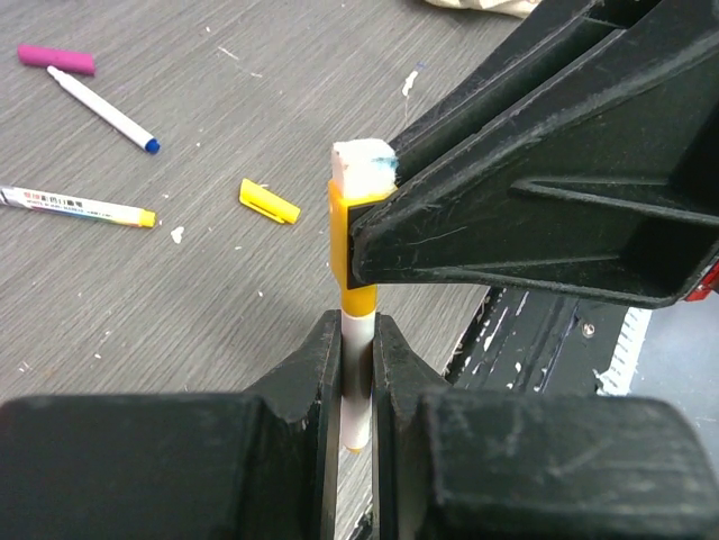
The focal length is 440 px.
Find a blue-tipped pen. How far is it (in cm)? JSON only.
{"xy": [102, 107], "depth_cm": 27.7}
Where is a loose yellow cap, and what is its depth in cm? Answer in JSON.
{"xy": [271, 201], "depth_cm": 28.9}
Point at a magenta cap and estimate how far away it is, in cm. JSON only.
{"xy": [56, 59], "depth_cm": 27.6}
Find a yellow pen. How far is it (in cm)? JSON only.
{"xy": [357, 377], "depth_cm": 12.5}
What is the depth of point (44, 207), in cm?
24.6
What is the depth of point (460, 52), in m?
0.41
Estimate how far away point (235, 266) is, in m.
0.28
